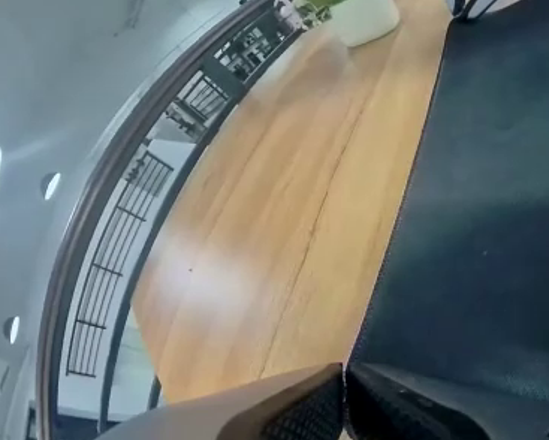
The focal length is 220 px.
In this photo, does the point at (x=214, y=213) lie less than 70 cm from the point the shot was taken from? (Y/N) Y
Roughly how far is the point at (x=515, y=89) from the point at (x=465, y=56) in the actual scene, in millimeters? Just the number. 78
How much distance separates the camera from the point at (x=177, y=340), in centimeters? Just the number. 25.3
